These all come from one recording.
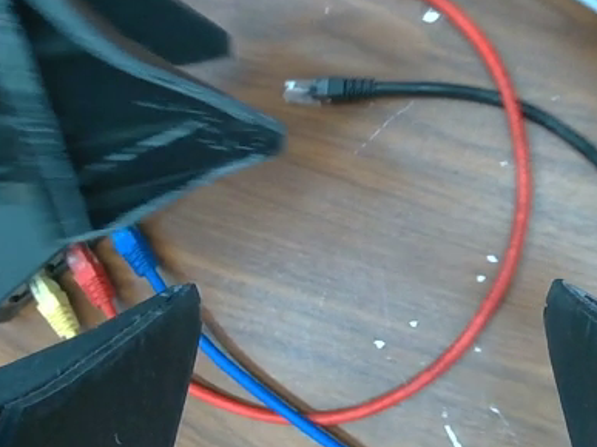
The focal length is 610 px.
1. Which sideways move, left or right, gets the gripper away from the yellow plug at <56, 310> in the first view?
Right
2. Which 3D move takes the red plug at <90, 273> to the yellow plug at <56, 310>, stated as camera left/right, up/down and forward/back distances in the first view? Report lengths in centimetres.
2.1cm to the left, 2.0cm down, 0.5cm forward
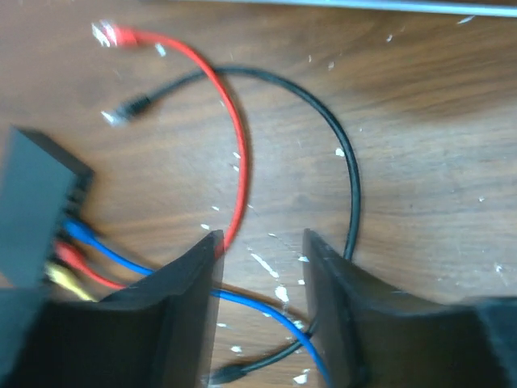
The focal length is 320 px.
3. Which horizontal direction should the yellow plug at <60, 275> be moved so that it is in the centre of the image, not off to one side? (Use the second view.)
Right
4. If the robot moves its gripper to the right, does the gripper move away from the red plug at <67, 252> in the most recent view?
Yes
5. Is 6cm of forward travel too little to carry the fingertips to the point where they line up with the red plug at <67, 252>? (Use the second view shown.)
Yes
